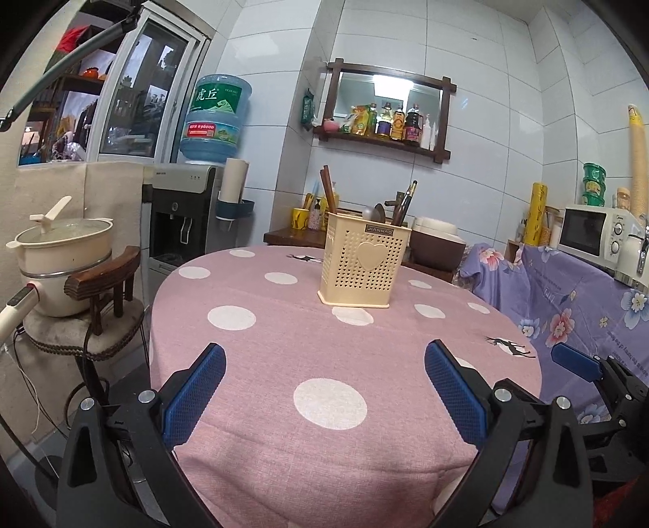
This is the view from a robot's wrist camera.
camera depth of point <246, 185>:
103.9 cm
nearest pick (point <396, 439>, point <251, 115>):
Point <396, 439>
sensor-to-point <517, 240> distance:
116.3 cm
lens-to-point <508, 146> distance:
105.6 cm
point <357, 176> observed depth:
131.2 cm
